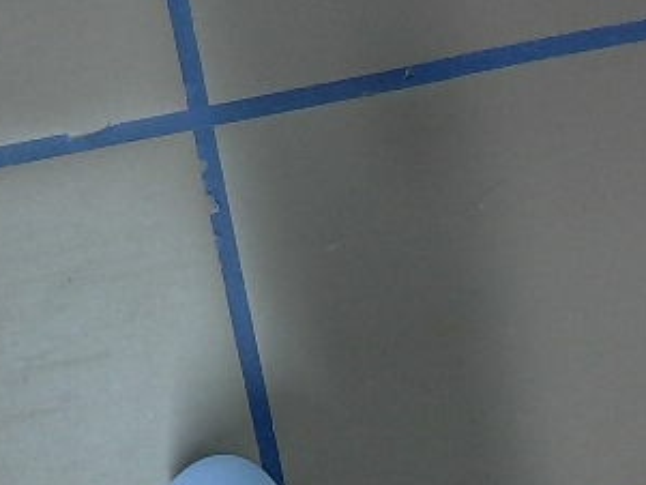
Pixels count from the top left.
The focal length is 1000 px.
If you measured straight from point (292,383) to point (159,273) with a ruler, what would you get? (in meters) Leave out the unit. 0.086
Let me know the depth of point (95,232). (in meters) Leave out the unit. 0.477
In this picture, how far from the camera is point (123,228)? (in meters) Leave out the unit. 0.478
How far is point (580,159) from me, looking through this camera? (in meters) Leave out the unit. 0.491
